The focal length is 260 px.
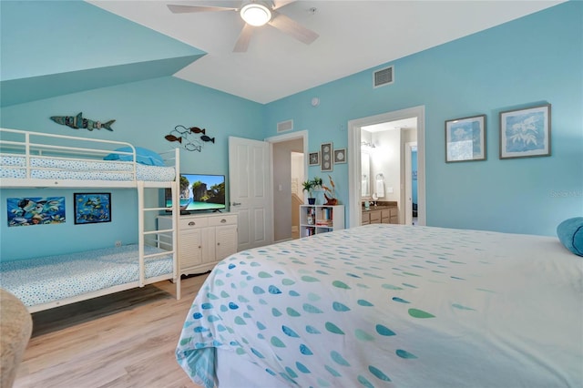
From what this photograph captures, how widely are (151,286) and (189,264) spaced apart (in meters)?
0.49

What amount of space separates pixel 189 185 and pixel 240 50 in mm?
1998

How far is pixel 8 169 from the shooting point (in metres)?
1.93

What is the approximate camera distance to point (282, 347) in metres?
1.04

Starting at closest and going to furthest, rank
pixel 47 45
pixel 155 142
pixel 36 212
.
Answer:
pixel 47 45
pixel 36 212
pixel 155 142

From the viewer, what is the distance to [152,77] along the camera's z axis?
347 centimetres

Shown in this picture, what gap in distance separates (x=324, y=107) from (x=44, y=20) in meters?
3.22

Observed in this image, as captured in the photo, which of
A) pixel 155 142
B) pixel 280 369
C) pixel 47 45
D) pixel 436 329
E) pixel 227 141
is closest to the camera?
pixel 436 329

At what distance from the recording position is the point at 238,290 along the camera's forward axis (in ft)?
4.11

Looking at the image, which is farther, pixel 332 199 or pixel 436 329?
pixel 332 199

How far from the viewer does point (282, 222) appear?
18.5 feet

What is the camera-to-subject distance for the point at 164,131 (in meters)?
3.70

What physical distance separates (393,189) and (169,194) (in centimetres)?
436

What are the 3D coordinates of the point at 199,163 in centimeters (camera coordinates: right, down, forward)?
(-145, -48, 409)

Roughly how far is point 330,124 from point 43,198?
364 cm

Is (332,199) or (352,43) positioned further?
(332,199)

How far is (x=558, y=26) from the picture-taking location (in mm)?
2357

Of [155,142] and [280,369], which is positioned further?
[155,142]

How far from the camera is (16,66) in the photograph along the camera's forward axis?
203 cm

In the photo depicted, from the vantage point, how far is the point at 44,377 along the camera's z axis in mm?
1609

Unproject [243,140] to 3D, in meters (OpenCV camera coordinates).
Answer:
(-0.83, -0.92, 4.52)

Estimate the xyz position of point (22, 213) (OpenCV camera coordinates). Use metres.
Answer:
(-2.71, 0.20, 2.63)

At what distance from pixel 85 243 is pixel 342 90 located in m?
3.87
